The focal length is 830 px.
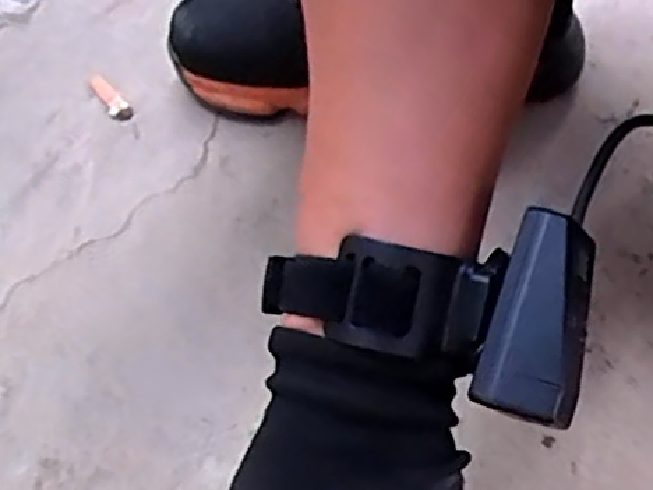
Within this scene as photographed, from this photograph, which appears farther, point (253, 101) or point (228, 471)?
point (253, 101)

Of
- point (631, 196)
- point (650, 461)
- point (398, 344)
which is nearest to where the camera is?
point (398, 344)

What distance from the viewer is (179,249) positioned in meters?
0.52

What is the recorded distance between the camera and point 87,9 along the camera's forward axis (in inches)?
26.25

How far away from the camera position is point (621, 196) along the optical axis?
52.1cm

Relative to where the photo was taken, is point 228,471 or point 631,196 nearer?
point 228,471

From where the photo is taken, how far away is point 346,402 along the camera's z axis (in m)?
0.27

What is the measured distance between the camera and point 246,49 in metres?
0.56

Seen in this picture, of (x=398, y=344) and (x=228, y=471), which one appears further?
(x=228, y=471)

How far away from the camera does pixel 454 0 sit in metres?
0.26

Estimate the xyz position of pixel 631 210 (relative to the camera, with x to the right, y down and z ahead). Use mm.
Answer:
(199, -23, 516)

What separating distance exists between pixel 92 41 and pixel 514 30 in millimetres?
444

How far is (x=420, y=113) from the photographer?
269 millimetres

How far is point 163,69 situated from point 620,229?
34.2 cm

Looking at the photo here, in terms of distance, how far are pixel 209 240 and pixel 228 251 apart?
17mm

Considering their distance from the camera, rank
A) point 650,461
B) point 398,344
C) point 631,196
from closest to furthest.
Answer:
point 398,344, point 650,461, point 631,196

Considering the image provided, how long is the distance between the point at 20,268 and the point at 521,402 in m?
0.36

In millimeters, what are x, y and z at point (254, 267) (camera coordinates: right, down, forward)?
(-39, 14, 502)

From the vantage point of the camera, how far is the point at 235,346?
18.56 inches

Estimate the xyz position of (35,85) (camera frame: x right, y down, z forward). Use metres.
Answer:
(-0.193, -0.107, 0.620)

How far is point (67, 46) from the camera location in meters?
0.64

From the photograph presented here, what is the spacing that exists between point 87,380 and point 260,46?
0.23m

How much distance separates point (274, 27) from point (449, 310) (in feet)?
1.08
